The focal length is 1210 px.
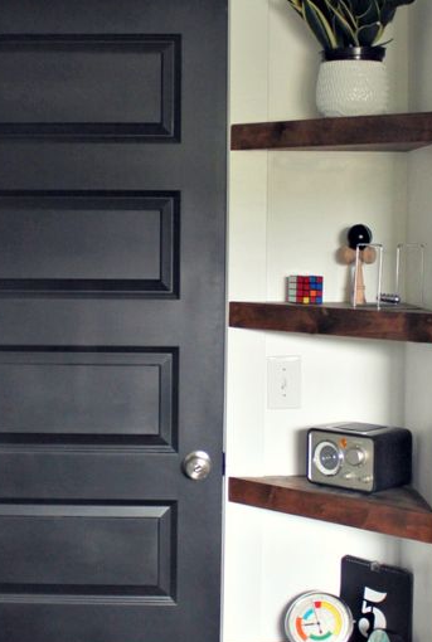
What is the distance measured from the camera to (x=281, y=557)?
3.00 metres

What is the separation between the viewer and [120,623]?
9.73 ft

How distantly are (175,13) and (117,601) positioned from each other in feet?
4.70

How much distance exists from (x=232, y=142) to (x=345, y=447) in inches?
30.0

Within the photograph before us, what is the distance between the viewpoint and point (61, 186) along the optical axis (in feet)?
9.57

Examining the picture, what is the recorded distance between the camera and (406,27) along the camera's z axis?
2.90m

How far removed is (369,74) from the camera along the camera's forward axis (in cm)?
274

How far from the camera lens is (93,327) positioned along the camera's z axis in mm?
2931

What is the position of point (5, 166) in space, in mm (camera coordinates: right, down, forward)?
(-508, -372, 2919)

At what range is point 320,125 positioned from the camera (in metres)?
2.75

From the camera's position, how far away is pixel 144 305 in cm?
293

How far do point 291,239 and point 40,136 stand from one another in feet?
2.14

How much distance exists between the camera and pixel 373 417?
118 inches

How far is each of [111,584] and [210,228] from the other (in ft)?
2.99

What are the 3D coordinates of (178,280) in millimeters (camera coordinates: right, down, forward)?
(-92, -98, 2935)

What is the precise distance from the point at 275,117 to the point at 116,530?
42.3 inches

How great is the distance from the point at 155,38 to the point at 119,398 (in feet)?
2.86

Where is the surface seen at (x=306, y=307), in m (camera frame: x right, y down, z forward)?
(0.21, -0.03, 2.79)
